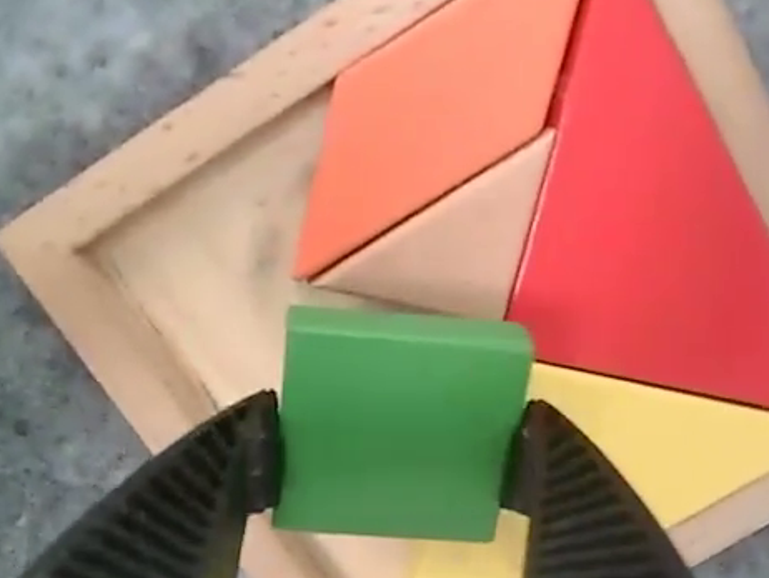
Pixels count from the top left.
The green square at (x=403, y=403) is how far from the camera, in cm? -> 11.7
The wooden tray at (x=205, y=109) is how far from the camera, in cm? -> 12.4
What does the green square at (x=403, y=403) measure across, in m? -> 0.036
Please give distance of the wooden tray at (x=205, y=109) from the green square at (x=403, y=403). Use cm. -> 5.7
